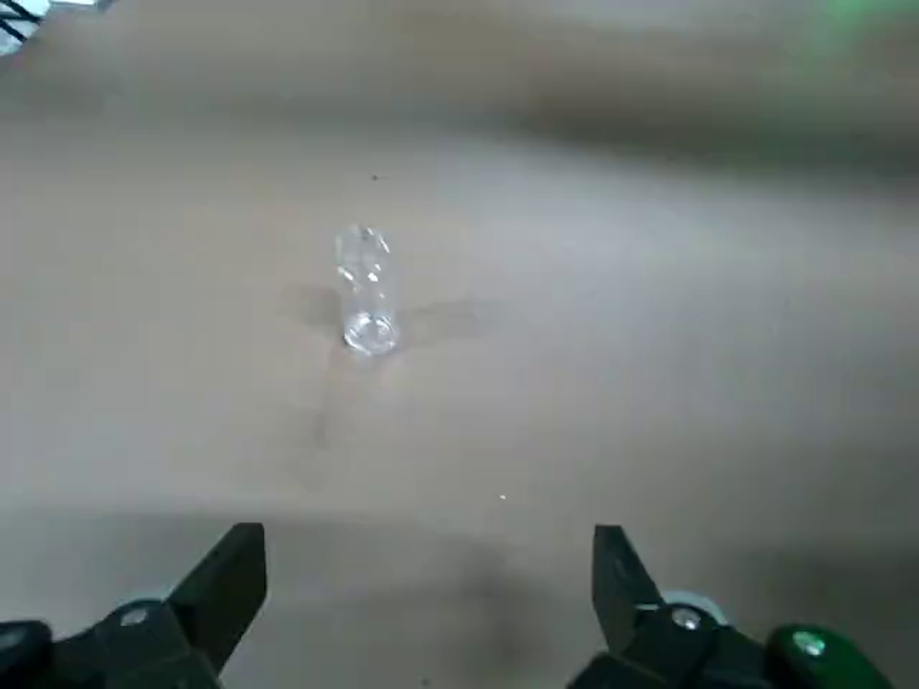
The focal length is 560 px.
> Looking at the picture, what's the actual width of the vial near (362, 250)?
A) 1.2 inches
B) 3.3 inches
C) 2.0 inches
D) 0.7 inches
A
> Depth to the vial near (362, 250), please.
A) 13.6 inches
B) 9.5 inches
A
